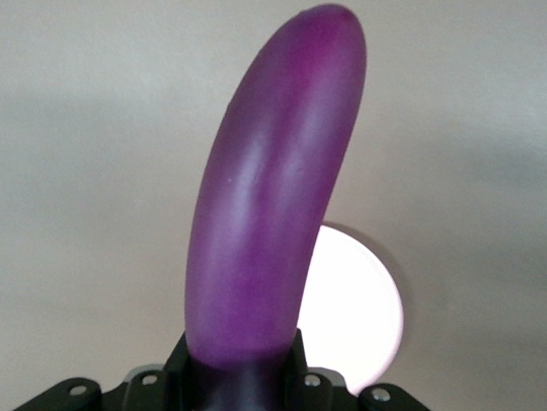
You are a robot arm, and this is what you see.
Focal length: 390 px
The point at [498, 248] is at a depth of 37.6 cm.
Measured point to point, the point at [240, 129] and the point at [544, 244] are 38.0 cm apart.
Looking through the camera, the point at [293, 105] is about 9.7 cm away.
